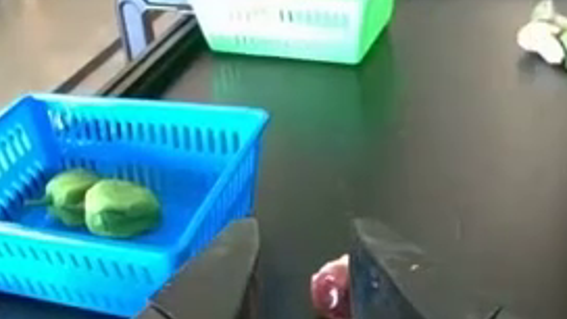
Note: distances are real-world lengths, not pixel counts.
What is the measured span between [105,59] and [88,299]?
2584 millimetres

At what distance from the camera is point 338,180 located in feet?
1.259

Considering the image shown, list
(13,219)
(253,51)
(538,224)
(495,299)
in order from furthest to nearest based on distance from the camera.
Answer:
1. (253,51)
2. (13,219)
3. (538,224)
4. (495,299)

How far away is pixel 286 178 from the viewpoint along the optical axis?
38.8 cm

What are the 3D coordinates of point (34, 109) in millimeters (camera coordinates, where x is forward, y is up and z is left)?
(379, 29, 143)

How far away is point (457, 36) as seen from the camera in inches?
20.79

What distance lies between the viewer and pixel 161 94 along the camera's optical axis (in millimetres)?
492

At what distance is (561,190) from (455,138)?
7.2cm

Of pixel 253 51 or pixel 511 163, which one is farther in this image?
pixel 253 51

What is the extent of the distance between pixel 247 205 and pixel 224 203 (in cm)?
4.5

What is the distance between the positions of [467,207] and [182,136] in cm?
15.3

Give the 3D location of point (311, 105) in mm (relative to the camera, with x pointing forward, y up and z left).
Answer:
(459, 37, -18)

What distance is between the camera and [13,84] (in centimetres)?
264.8

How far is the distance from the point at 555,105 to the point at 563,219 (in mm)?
117

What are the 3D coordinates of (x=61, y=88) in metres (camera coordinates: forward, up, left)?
(2.570, 0.276, 0.863)

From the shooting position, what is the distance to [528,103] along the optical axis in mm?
434

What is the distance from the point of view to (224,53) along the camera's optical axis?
541 mm

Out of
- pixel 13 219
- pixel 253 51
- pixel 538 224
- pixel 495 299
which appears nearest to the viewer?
pixel 495 299

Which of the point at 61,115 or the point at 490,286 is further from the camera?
the point at 61,115

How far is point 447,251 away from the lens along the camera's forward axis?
1.072 ft

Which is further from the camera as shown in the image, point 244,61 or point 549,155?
point 244,61

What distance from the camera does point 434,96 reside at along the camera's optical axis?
0.453 metres

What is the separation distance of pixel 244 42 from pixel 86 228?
0.224 m
